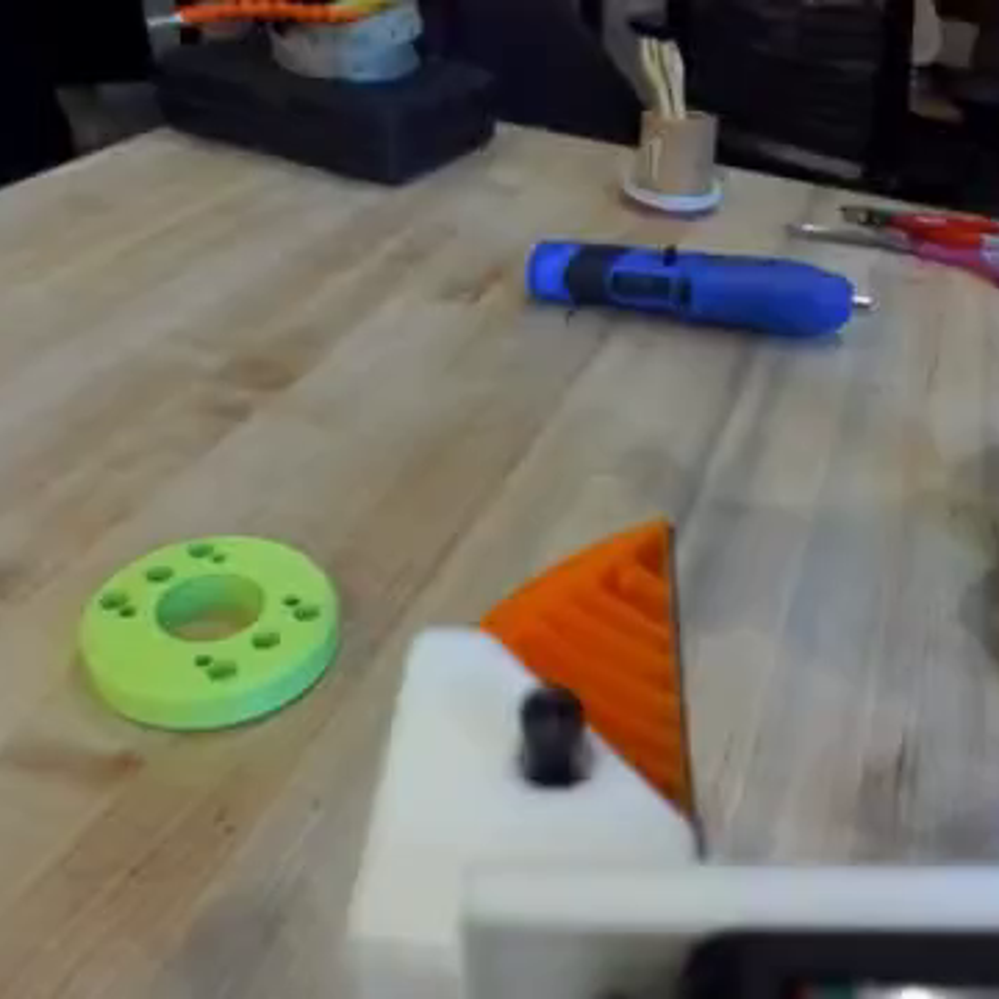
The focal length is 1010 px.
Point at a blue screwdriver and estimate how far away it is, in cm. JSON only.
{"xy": [775, 295], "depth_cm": 63.0}
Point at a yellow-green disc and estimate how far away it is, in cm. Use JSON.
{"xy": [212, 620], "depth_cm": 39.1}
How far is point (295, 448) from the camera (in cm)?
49.9
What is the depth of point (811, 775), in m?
0.36
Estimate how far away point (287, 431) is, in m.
0.51
